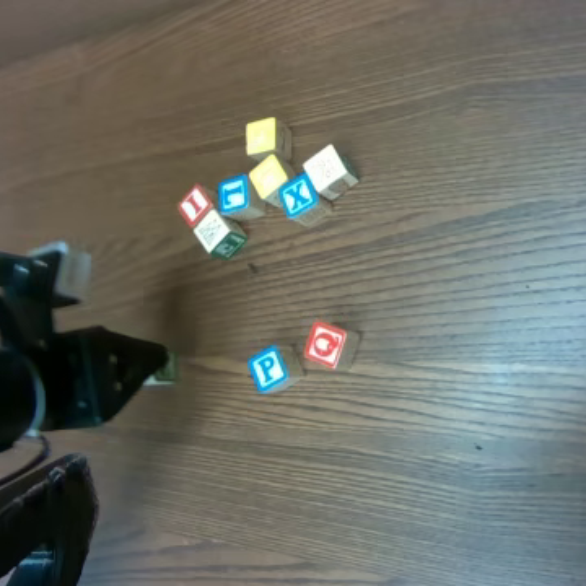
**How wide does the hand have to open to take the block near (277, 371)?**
3.8 cm

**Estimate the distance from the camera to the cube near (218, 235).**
46.7 cm

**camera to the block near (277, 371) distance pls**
42.5 cm

